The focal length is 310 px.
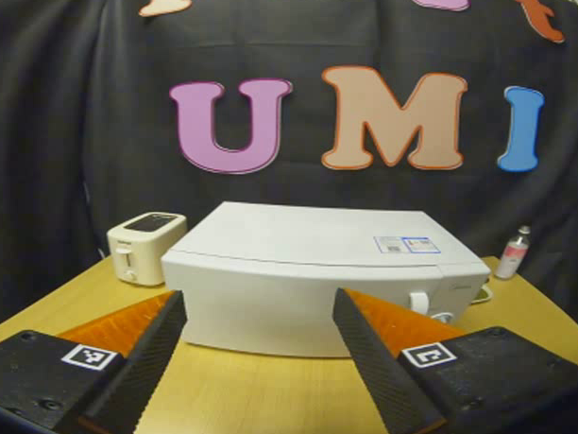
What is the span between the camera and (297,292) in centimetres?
33.3

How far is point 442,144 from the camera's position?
648mm

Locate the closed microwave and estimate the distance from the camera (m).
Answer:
[306, 271], 0.328 m

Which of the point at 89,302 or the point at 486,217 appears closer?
the point at 89,302

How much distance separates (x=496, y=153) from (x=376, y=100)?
349 mm

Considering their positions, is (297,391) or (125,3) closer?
(297,391)

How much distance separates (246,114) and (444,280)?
1.948ft

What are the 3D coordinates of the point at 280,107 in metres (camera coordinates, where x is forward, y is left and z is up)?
(0.666, 0.018, 0.292)

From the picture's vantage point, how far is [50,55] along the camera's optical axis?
1.650ft

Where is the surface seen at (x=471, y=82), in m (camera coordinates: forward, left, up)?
(0.564, -0.456, 0.345)

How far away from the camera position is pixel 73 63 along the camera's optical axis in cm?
59.7

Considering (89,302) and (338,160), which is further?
(338,160)

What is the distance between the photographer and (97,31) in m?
0.635

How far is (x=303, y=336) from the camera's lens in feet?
1.217

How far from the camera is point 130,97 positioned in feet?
2.299

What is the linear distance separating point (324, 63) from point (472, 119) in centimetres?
39.7

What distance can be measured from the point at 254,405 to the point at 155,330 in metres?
0.336

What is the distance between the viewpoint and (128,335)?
0.096 m

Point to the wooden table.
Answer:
(260, 413)
